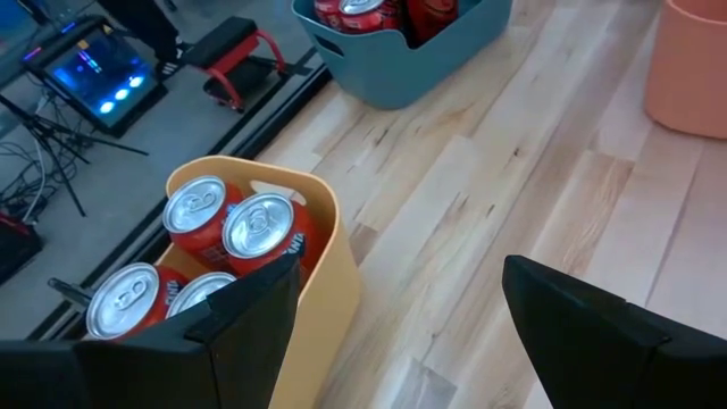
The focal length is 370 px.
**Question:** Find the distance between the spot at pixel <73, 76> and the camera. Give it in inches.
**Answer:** 91.4 in

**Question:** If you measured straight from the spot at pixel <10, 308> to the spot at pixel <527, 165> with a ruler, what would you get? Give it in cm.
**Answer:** 249.8 cm

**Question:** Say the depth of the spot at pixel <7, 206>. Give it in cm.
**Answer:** 231.0 cm

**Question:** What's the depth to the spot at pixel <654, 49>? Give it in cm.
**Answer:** 32.3 cm

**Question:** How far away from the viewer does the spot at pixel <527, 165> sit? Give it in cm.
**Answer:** 38.0 cm

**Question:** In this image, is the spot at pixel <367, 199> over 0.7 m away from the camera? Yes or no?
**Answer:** no

